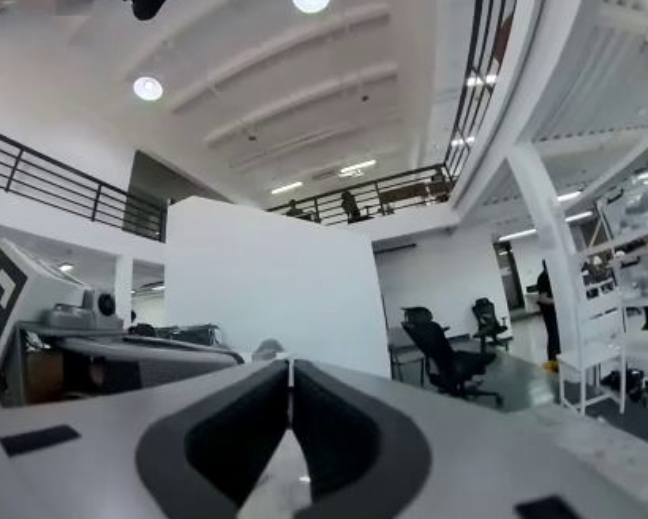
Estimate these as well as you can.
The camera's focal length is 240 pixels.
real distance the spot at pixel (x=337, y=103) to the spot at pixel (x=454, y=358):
19 ft
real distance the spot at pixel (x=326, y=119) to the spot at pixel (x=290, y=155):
5 ft
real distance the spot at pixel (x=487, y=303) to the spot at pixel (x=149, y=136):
28 ft
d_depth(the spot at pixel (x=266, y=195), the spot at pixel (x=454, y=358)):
21 ft
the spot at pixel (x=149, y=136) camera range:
14 ft
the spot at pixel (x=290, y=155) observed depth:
22 ft
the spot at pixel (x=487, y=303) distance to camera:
16 ft
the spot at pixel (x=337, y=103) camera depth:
18 ft
